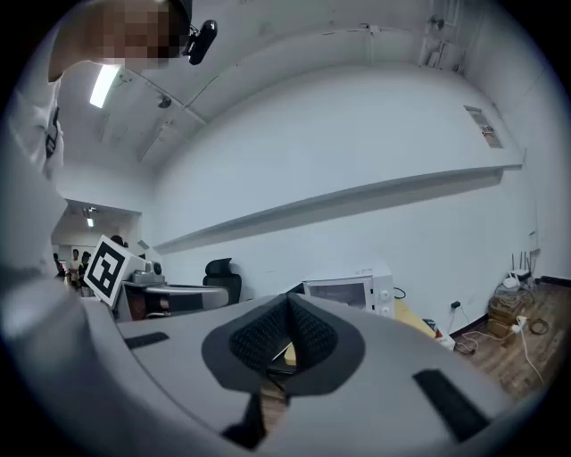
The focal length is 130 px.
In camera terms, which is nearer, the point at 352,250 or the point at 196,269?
the point at 352,250

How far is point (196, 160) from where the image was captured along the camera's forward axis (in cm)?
150.3

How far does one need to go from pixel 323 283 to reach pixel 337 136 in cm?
108.7

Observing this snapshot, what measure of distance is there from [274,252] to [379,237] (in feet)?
2.85

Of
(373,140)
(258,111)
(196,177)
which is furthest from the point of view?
(196,177)

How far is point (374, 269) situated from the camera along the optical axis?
584 millimetres

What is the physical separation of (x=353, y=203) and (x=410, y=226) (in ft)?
1.62

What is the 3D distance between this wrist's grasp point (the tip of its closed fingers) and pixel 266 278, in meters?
1.16

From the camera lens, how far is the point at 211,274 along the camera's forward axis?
120.7 centimetres

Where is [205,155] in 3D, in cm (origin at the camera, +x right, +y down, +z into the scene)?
(-105.8, -92.6, 143.9)

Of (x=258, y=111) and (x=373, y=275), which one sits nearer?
(x=373, y=275)

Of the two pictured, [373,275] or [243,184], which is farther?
[243,184]

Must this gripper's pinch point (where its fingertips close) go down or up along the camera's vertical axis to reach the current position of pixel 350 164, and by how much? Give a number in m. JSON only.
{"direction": "up", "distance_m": 0.517}

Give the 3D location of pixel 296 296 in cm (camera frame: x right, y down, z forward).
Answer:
(0.6, 5.6, 10.2)

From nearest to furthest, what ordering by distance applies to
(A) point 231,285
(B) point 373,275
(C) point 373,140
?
(B) point 373,275 → (C) point 373,140 → (A) point 231,285

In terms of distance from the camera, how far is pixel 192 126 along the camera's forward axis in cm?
155.2

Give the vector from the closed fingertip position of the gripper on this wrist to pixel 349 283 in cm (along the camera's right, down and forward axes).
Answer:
(28.6, 20.1, 46.0)

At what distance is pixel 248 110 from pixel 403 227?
204.1 cm

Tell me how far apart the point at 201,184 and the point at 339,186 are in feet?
4.88

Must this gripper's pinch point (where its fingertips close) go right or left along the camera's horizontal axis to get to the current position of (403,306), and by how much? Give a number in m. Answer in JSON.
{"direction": "right", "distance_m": 0.632}

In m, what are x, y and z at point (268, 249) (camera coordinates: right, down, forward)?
(-0.177, 0.190, 1.191)

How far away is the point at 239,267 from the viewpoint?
4.190 ft

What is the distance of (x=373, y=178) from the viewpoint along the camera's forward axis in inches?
32.10

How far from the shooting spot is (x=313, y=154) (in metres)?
0.98

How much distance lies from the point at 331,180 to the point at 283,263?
769mm

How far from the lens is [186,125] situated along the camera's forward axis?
1.49m

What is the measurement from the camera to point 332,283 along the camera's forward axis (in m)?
0.61
